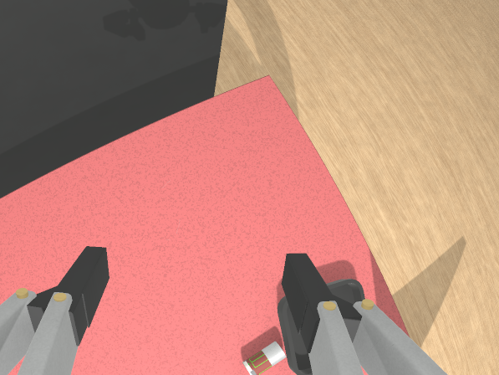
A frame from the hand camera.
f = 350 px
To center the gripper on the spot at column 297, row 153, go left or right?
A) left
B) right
B)
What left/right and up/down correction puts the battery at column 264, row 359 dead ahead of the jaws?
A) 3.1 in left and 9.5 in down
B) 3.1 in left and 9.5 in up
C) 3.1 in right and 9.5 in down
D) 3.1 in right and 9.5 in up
C)
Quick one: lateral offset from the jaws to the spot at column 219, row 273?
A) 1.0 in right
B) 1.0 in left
A)
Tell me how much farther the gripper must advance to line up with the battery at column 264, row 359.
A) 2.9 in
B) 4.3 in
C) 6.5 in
C)
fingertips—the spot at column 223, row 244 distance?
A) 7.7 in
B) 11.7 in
B)
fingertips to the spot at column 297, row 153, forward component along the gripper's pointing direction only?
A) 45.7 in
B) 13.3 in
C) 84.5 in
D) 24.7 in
B)
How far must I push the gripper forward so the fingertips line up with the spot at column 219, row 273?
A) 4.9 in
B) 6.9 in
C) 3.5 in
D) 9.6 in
D)
